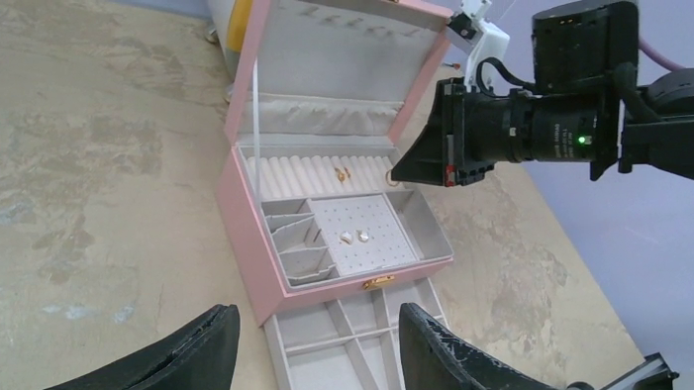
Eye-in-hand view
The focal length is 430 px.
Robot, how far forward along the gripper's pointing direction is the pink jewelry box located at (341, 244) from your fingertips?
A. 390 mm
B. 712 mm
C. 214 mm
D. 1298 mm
C.
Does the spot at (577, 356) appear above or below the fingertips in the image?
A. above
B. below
B.
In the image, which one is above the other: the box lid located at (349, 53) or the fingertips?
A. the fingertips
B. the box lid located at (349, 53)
B.
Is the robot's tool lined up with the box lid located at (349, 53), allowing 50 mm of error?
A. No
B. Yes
A.
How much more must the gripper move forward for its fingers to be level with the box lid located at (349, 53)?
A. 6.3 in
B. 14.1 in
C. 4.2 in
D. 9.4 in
B.
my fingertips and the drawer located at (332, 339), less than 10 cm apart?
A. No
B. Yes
A.
